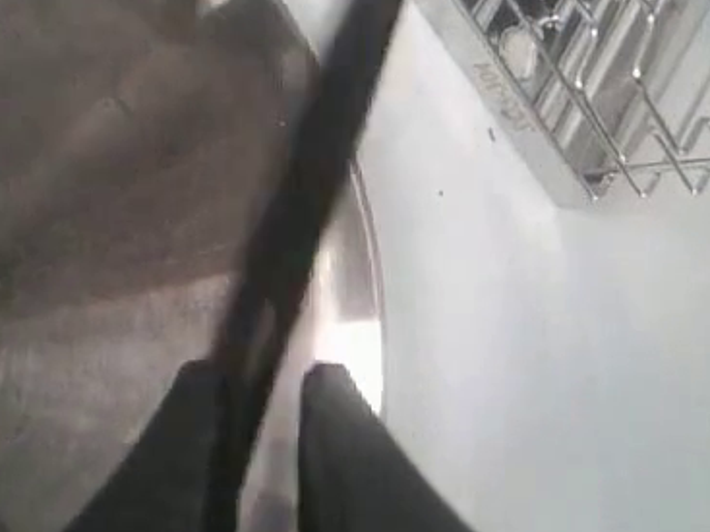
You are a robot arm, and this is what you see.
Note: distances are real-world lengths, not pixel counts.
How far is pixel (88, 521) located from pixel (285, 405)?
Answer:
7.0 in.
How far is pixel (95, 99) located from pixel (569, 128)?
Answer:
7.4 in.
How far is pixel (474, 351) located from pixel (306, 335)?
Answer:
2.9 in.
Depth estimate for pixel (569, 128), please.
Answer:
13.7 in.
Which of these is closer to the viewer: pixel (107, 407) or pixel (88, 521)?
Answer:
Pixel (88, 521).
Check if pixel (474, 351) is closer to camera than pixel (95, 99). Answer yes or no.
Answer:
No.
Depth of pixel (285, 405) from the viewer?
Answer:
10.1 in.
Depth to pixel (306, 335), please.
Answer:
10.4 in.
